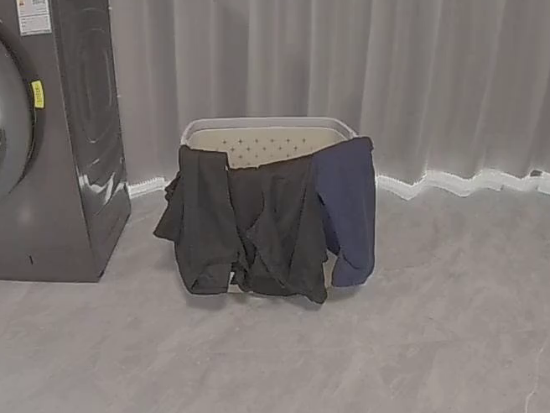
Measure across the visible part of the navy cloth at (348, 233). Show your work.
True span ≈ 29.2 cm
Opposite edges: (341, 143), (353, 285)
Span in pixels = √((353 − 341)² + (285 − 143)²) = 143 px
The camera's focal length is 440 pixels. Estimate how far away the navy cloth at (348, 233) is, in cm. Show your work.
Depth = focal length × true span / span in pixels = 440 × 29.2 / 143 = 89.8 cm
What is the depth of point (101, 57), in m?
1.05
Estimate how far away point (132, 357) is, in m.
0.84
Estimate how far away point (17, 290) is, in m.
1.03
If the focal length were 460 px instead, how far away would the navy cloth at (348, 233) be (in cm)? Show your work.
Depth = focal length × true span / span in pixels = 460 × 29.2 / 143 = 93.9 cm
